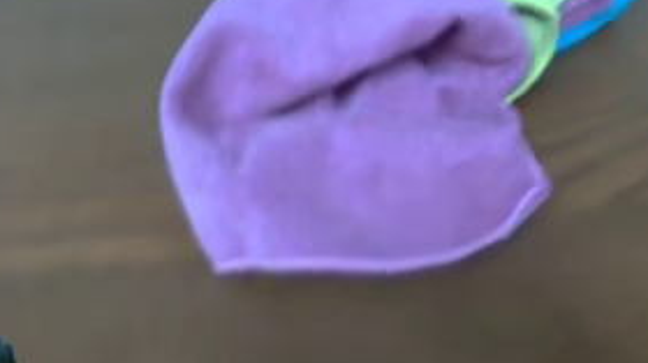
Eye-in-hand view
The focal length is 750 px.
- How far back from the spot at column 389, row 165 is the spot at column 114, row 3 along the optical axis (inches)? Digits only.
= 6.3
- Depth estimate for the spot at column 385, row 264, please. [inches] Digits only.
= 12.3
- Checking: how far is the spot at column 568, row 186 from my camera right now (inches)? Digits only.
= 14.0
- Range to the spot at column 188, row 146 (inches)? Digits only.
= 12.5
- How much is the distance from the spot at column 568, row 186 to the spot at column 114, row 3 (inches)? Digits only.
= 12.0
- For this image, determine the depth of the spot at column 320, row 223. [inches] Digits only.
= 12.3
